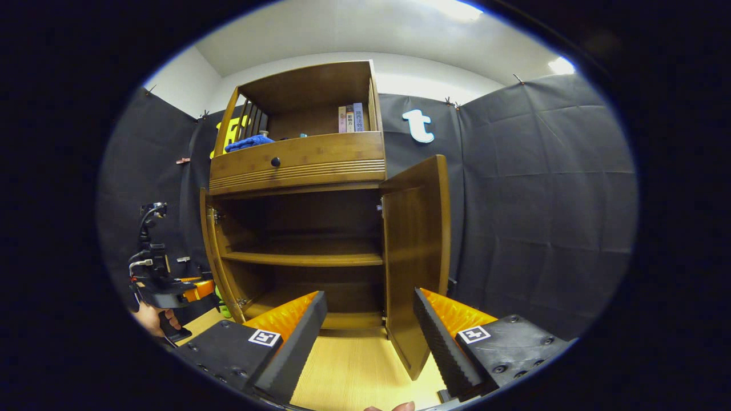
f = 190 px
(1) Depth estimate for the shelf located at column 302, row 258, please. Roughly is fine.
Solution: Estimated at 51 cm.
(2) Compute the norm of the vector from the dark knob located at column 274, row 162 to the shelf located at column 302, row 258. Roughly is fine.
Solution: approx 32 cm
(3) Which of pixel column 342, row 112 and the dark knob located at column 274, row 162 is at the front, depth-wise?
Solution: Looks like the dark knob located at column 274, row 162.
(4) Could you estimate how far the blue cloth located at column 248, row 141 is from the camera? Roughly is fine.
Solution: Close to 48 cm.
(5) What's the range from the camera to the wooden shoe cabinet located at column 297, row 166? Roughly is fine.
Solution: The depth is 44 cm.
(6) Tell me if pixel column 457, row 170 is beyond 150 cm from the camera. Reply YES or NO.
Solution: NO.
